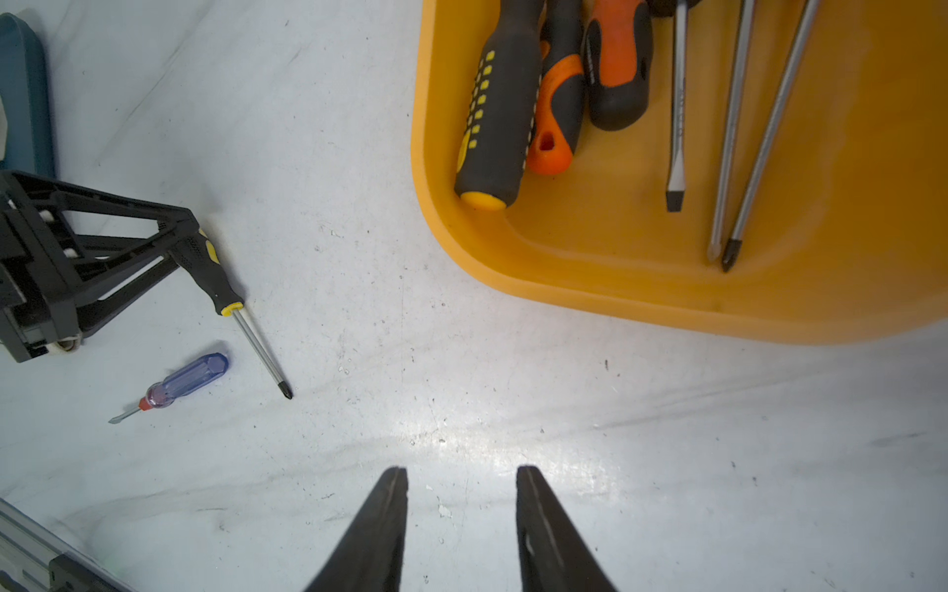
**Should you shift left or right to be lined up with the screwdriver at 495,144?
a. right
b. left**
a

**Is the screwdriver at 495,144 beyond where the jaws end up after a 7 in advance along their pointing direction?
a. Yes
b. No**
b

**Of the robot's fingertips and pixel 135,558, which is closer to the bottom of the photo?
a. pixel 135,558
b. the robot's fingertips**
a

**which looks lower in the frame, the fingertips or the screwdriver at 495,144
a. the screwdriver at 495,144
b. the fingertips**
b

